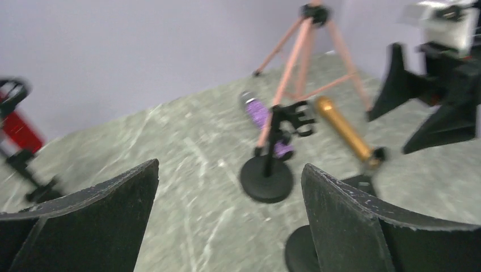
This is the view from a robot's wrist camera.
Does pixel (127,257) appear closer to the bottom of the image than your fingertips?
Yes
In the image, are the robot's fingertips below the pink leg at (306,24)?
Yes
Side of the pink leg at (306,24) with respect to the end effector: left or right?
Right
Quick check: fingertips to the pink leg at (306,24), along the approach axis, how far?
41.1cm
